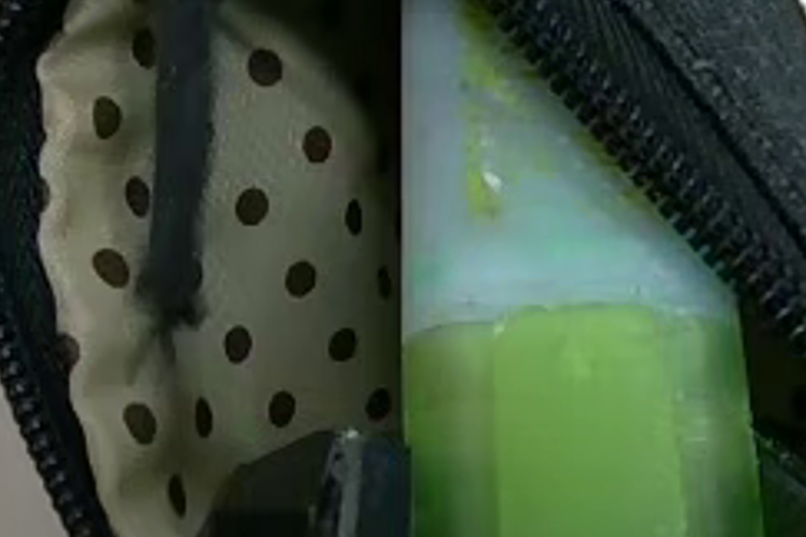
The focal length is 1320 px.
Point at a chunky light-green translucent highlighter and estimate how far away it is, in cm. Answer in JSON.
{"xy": [568, 532], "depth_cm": 8.5}
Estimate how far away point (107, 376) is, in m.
0.108
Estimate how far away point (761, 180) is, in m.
0.094
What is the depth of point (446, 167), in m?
0.098
